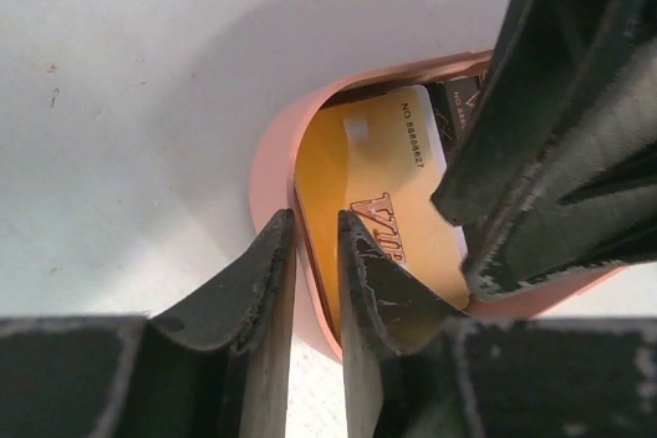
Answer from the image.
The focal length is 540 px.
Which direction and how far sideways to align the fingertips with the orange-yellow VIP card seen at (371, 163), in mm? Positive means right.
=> +19
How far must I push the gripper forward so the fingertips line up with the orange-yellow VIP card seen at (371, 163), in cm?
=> 3.6
